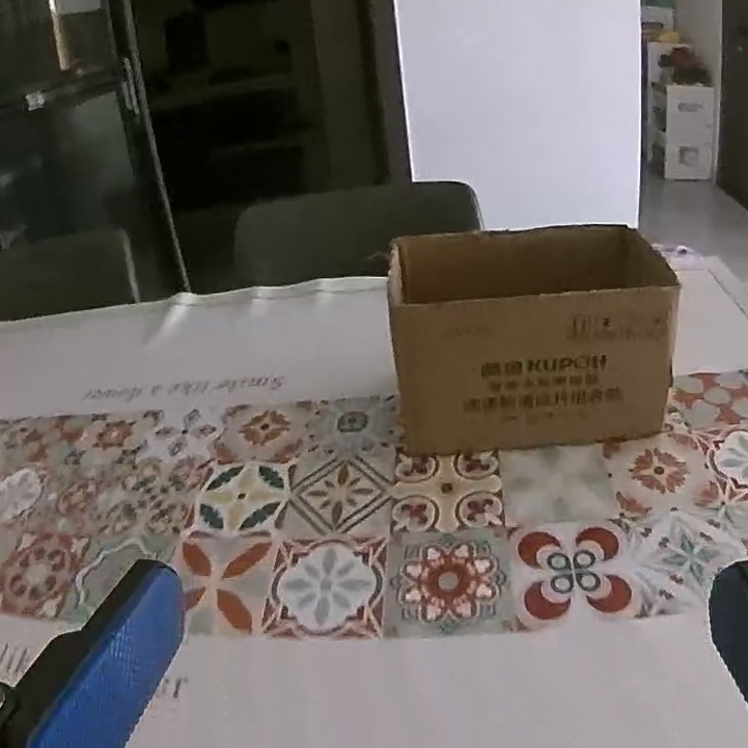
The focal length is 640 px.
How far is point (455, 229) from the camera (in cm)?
89.5
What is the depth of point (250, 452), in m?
0.585
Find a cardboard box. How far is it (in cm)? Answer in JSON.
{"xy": [537, 337], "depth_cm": 49.1}
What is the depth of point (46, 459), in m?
0.596
